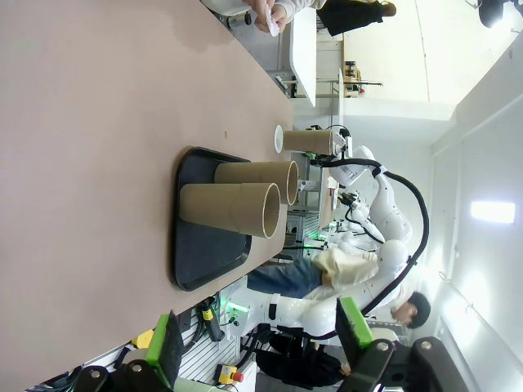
Operator: How long is the cup at pixel (246, 208) from one end to the other? Round it.
Robot: 7 inches
Operator: How wide is the cup at pixel (246, 208), for grasping purposes? Round it.
Robot: 3 inches
